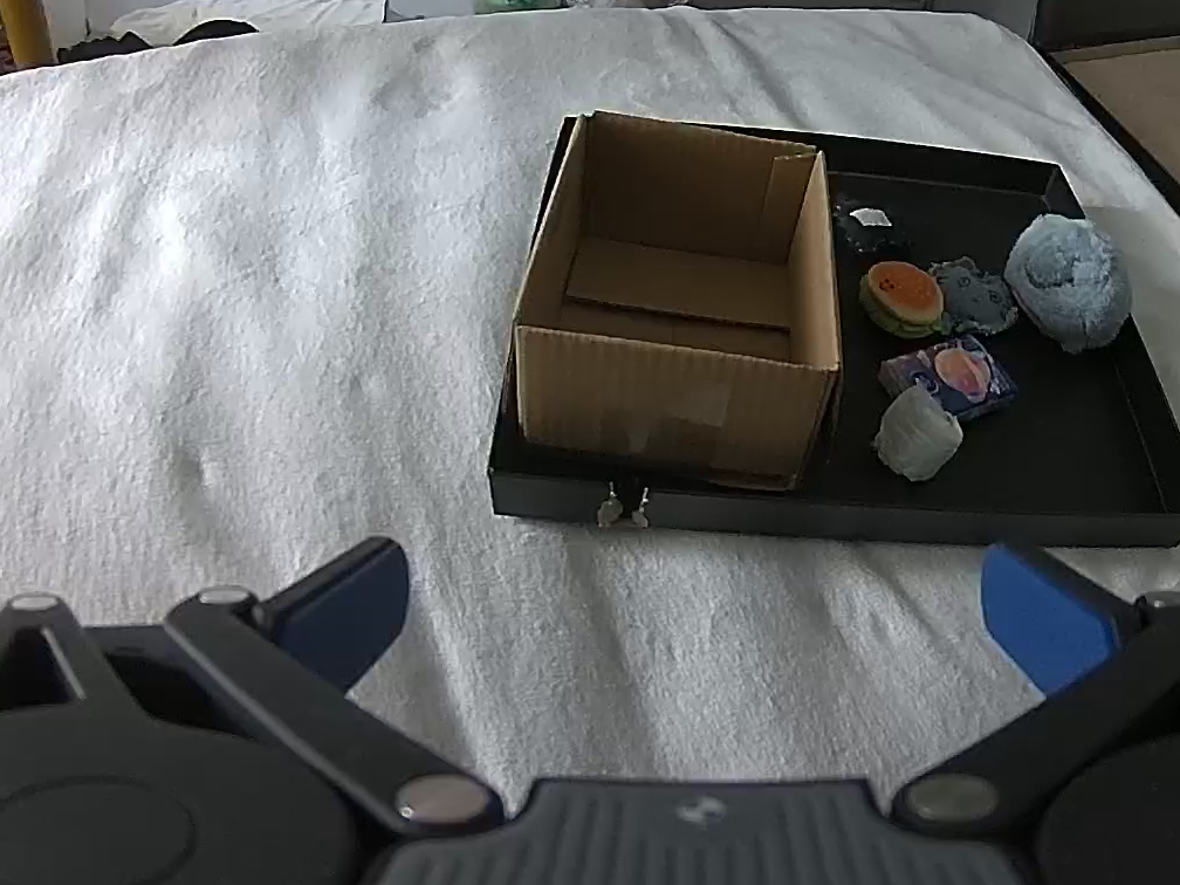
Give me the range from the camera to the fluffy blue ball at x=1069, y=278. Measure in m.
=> 0.543
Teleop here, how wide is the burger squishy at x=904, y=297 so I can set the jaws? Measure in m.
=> 0.055
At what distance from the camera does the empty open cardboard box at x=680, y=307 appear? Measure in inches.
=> 21.1
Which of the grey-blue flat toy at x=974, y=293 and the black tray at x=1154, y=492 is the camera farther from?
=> grey-blue flat toy
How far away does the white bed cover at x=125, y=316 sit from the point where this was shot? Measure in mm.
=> 505
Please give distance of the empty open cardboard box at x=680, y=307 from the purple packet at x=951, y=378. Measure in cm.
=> 17.0
